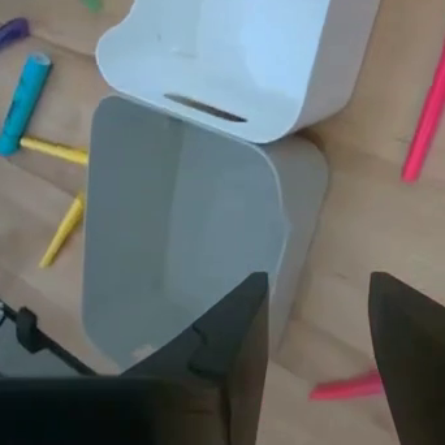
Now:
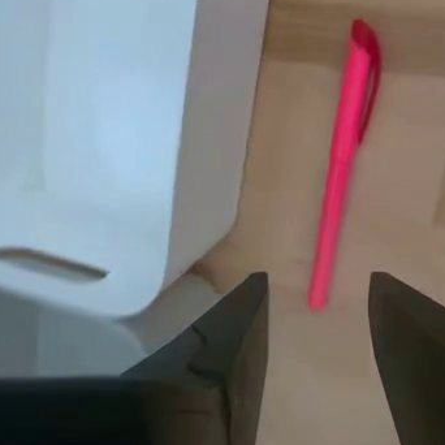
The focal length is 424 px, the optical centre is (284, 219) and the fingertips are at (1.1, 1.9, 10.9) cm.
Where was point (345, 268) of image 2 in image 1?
[440, 149]
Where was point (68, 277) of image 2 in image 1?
[219, 117]
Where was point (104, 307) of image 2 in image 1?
[244, 136]
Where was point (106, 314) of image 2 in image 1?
[245, 139]
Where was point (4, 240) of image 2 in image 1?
[173, 88]
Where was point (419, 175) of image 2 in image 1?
out of view
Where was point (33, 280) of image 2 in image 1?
[195, 113]
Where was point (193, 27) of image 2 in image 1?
out of view
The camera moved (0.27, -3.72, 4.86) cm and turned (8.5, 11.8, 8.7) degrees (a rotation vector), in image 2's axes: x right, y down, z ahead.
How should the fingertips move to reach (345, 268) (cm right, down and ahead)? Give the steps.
Match in image 1: (440, 149)
Lens distortion: small
Corrected for the turn = (440, 149) rotated by (-8.5, -11.8, -8.7) degrees = (338, 199)
Parallax in y = 199 - 268 = -69 px
Pixels from centre = 199 - 219 = -20 px
Depth = (focal length × move down - pixels from centre × move ahead) / parallax = (424 × (-3.72) - (-20) × 4.86) / (-69) = (-1577.28 - (-97.2)) / (-69) = -1480.08 / (-69) = 21.5 cm
Right of the camera = (x - centre x) × depth / focal length = (345 - 284) × 21.5 / 424 = 3.1 cm
Down from the camera = (y - centre y) × depth / focal length = (268 - 219) × 21.5 / 424 = 2.5 cm
From the fingertips = (right, down, depth) - fingertips = (3.1, 2.5, 21.5) - (1.1, 1.9, 10.9) = (2.0, 0.6, 10.6) cm
Between the fingers? no
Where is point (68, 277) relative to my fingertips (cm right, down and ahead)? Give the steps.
Match in image 1: (219, 117)
Lens distortion: small
Corrected for the turn = (219, 117) rotated by (-8.5, -11.8, -8.7) degrees = (117, 196)
Parallax in y = 196 - 277 = -81 px
Pixels from centre = 196 - 219 = -23 px
Depth = (focal length × move down - pixels from centre × move ahead) / parallax = (424 × (-3.72) - (-23) × 4.86) / (-81) = (-1577.28 - (-111.78)) / (-81) = -1465.5 / (-81) = 18.1 cm
Right of the camera = (x - centre x) × depth / focal length = (68 - 284) × 18.1 / 424 = -9.2 cm
Down from the camera = (y - centre y) × depth / focal length = (277 - 219) × 18.1 / 424 = 2.5 cm
From the fingertips = (right, down, depth) - fingertips = (-9.2, 2.5, 18.1) - (1.1, 1.9, 10.9) = (-10.3, 0.6, 7.2) cm
Between the fingers? no
